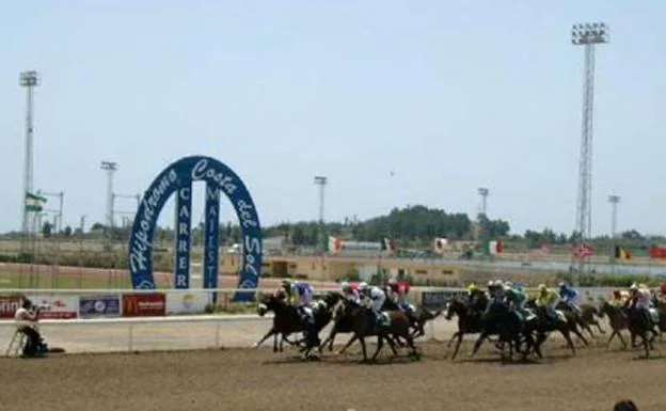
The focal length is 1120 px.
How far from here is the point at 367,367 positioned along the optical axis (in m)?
21.2

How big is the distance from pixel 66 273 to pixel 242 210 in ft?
97.3

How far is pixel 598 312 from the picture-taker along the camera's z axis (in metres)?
30.7

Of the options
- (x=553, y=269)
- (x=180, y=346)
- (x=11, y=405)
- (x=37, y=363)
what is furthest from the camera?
(x=553, y=269)

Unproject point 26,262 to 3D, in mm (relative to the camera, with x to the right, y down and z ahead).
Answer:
(-17328, 3194, 63219)

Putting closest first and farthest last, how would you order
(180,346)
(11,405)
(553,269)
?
1. (11,405)
2. (180,346)
3. (553,269)

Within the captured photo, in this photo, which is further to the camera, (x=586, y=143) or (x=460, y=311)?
(x=586, y=143)

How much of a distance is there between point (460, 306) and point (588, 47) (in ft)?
100

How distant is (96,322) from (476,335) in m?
10.6

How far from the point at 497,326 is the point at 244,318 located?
6643 millimetres

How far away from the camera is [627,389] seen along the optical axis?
59.9 feet

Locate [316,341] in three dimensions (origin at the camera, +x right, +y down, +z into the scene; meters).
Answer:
(-0.34, 2.77, 22.91)

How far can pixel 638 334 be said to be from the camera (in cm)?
2520

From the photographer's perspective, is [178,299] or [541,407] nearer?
[541,407]

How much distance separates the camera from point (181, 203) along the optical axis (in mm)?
35500

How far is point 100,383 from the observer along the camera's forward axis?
17.2 m

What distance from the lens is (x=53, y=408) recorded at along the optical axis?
14.3m

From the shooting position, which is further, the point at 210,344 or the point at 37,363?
the point at 210,344

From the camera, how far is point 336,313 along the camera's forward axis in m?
22.7

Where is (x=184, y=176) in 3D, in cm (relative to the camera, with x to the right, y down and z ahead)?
(-474, -92, 3566)

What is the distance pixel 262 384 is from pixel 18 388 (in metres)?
3.66

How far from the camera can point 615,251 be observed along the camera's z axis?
66312mm

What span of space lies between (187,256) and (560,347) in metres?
12.9
